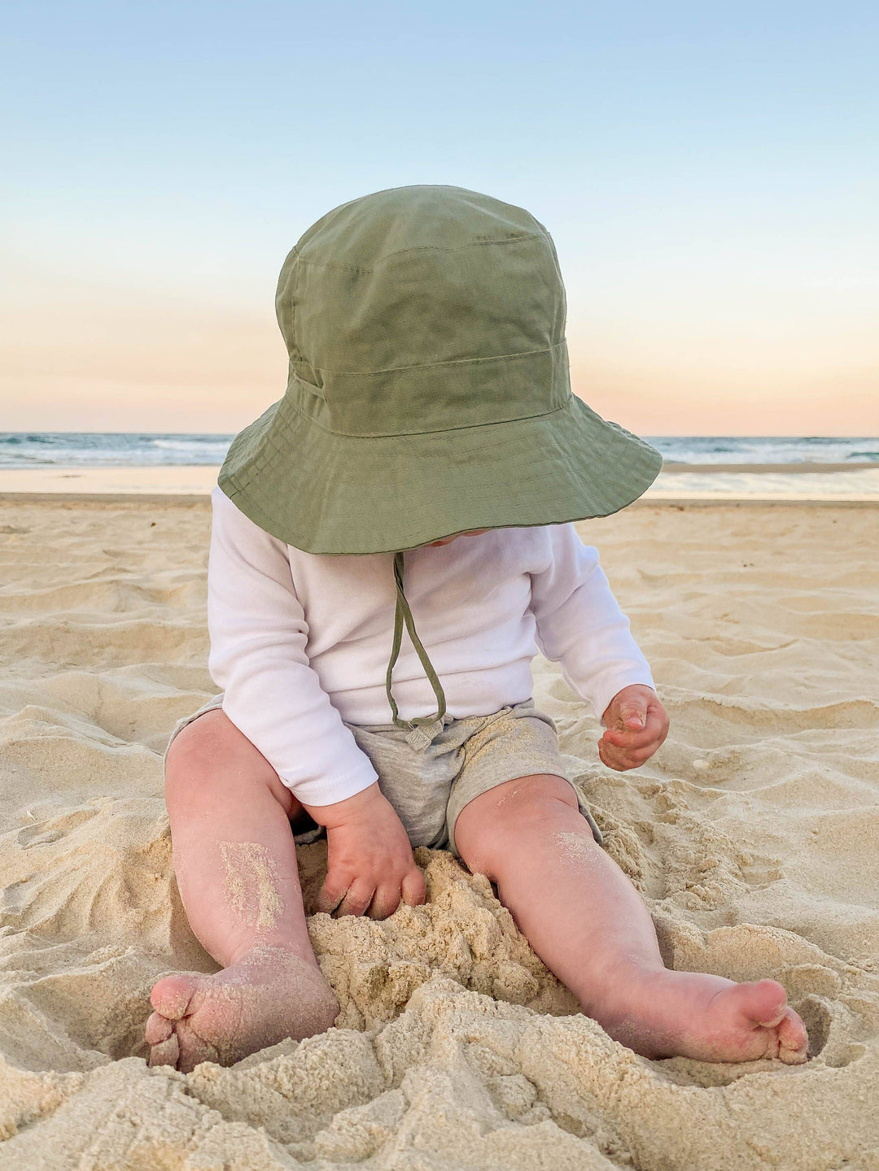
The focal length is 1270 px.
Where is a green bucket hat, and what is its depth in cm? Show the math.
Position in the image: (425, 391)
Edges: (415, 742), (439, 190)
Size in the image = sqrt((439 - 415)^2 + (742 - 190)^2) = 553 px
Actual size ≈ 30.1 cm
Distance = focal length * actual size / size in the image = 1270 * 30.1 / 553 = 69.1 cm
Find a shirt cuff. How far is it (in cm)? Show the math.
Position in the image: (333, 785)
Edges: (293, 795), (378, 774)
Size in the image = sqrt((378 - 293)^2 + (795 - 774)^2) = 88 px
Actual size ≈ 5.1 cm
Distance = focal length * actual size / size in the image = 1270 * 5.1 / 88 = 73.6 cm
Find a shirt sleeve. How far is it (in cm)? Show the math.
Position in the image: (273, 664)
Edges: (212, 493), (327, 803)
Size in the image = sqrt((327 - 212)^2 + (803 - 493)^2) = 331 px
Actual size ≈ 20.2 cm
Distance = focal length * actual size / size in the image = 1270 * 20.2 / 331 = 77.5 cm
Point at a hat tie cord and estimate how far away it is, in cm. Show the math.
Position in the image: (420, 723)
Edges: (394, 554), (425, 746)
Size in the image = sqrt((425 - 394)^2 + (746 - 554)^2) = 194 px
Actual size ≈ 12.3 cm
Distance = focal length * actual size / size in the image = 1270 * 12.3 / 194 = 80.5 cm
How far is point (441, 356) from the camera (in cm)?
67.6
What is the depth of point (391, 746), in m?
0.803
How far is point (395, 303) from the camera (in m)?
0.672
